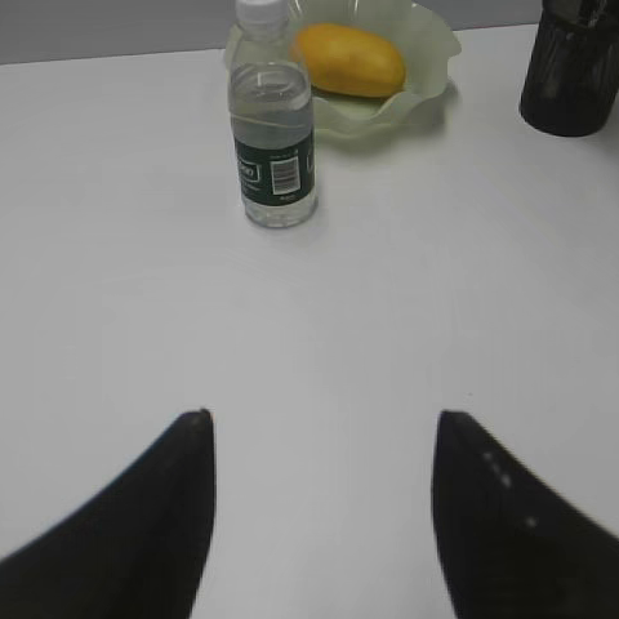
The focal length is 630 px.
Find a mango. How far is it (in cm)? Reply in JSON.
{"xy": [350, 61], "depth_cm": 58.0}
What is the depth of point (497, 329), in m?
0.43
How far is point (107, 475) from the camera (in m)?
0.37
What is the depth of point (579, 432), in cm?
37.9
